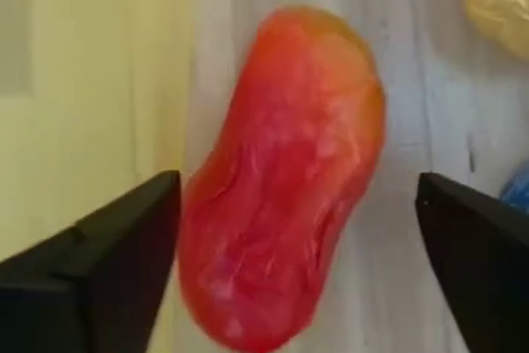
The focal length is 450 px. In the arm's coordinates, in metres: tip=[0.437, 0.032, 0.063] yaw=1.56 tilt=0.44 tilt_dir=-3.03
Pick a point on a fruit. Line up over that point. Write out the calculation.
Fruit: pixel (276, 187)
Going straight down, the gripper lands at: (298, 183)
Offset right in the picture ≈ -0.007 m
Offset up in the picture ≈ -0.001 m
Picture right, in the arm's axes = (cos(yaw), sin(yaw)) = (cos(1.56), sin(1.56)) = (0.011, 1.000)
Picture up, in the arm's axes = (-sin(yaw), cos(yaw)) = (-1.000, 0.011)
Move = offset right × picture right + offset up × picture up = -0.007 × (0.011, 1.000) + (-0.001) × (-1.000, 0.011) = (0.001, -0.007) m
New position = tip + move = (0.437, 0.032) + (0.001, -0.007) = (0.438, 0.025) m
Length of the move = √(0.001² + (-0.007)²) = 0.007 m
Lined up before moving (within 0.02 m)? 0.007 < 0.02, so yes
